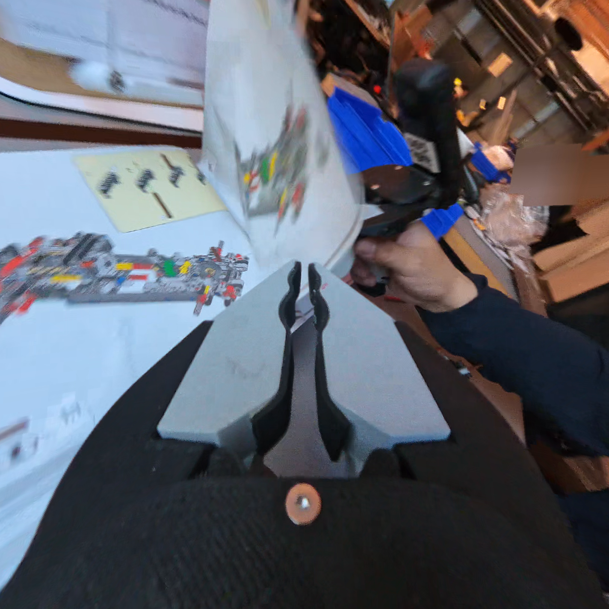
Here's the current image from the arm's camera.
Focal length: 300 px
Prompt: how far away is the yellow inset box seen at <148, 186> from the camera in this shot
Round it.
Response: 0.23 m.

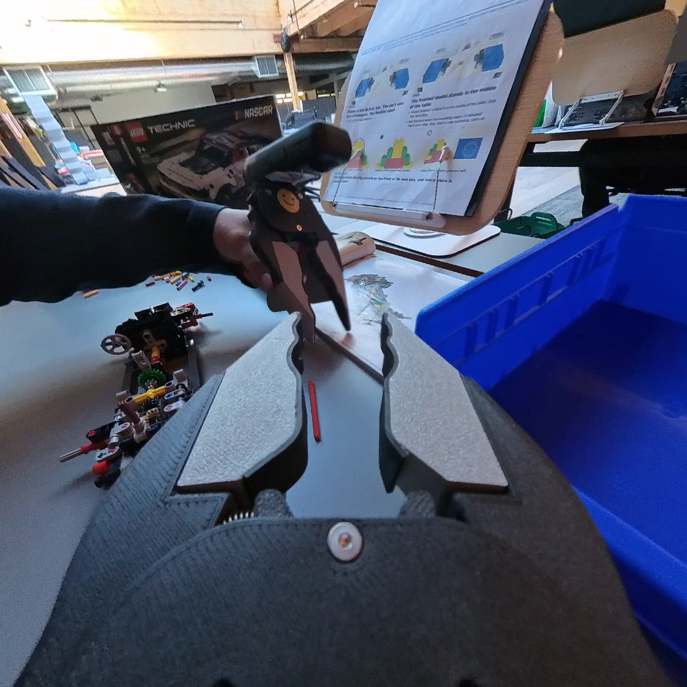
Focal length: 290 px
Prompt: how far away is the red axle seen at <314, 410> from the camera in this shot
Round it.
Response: 0.24 m.

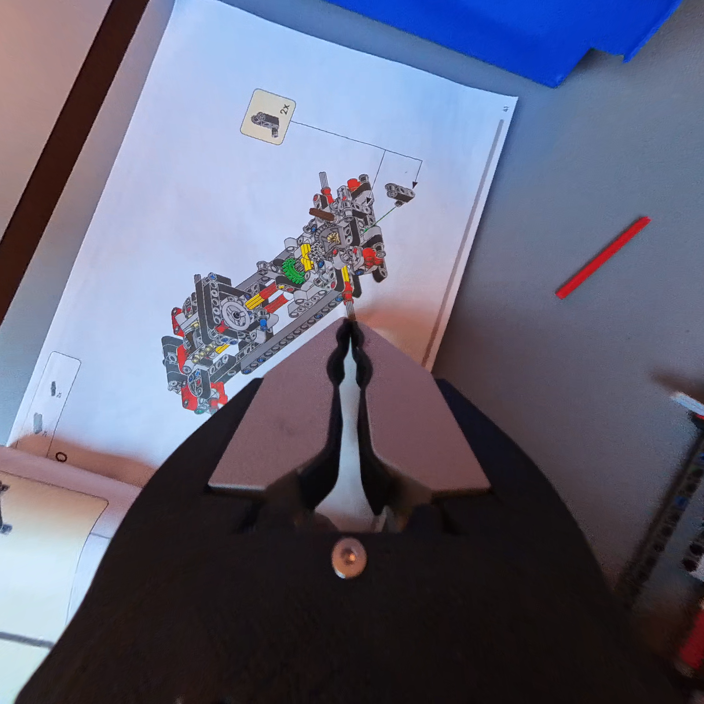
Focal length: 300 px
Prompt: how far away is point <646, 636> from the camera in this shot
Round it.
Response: 0.14 m.

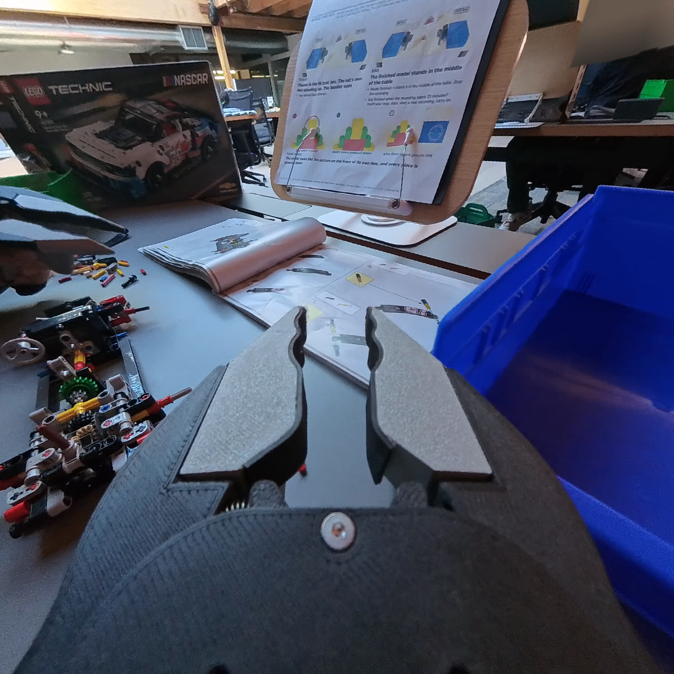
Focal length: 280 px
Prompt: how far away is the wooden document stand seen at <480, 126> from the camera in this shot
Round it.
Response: 0.31 m.

